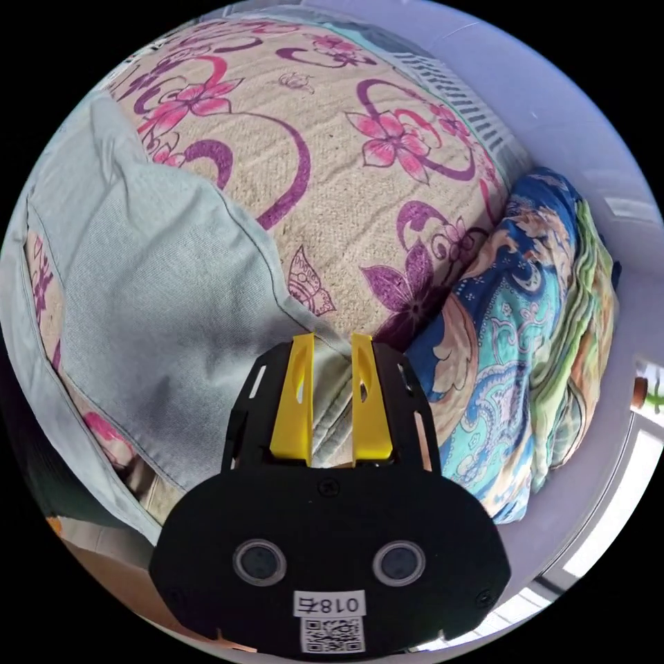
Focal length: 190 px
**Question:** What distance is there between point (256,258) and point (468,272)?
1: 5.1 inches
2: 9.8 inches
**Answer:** 2

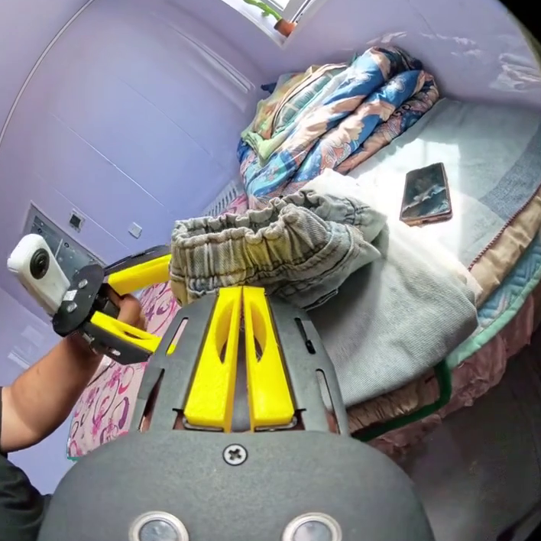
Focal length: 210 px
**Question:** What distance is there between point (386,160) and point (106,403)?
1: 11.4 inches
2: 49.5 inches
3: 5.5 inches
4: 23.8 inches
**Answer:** 2

